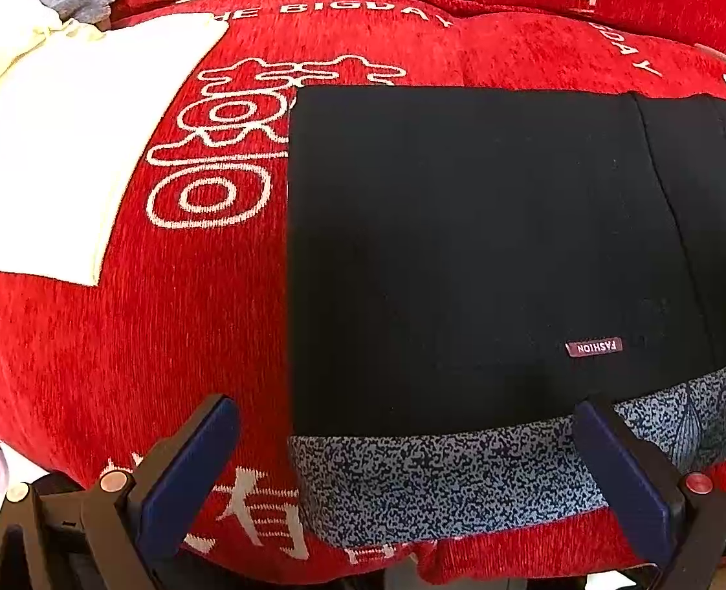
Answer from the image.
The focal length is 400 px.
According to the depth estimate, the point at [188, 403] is 7.2 inches from the camera.
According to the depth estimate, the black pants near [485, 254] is 5.6 inches from the camera.
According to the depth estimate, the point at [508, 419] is 4.7 inches from the camera.
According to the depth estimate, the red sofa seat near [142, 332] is 7.5 inches from the camera.
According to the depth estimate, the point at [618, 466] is 3.0 inches from the camera.
